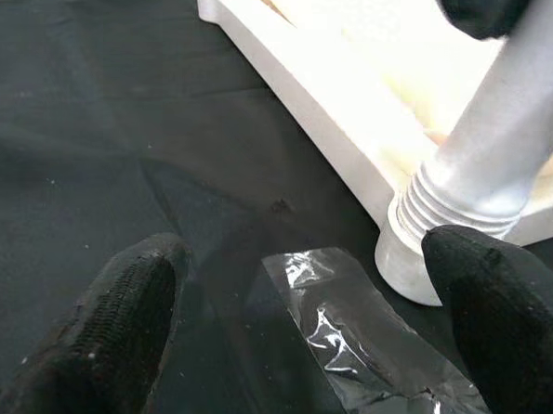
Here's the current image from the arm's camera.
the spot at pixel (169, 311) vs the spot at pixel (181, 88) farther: spot at pixel (181, 88)
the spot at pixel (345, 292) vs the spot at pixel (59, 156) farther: spot at pixel (59, 156)
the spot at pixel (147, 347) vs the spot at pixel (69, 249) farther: spot at pixel (69, 249)
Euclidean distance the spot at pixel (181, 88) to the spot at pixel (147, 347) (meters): 0.284
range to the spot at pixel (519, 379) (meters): 0.064
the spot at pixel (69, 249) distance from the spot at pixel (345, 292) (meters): 0.138
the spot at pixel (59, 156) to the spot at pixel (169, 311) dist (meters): 0.200
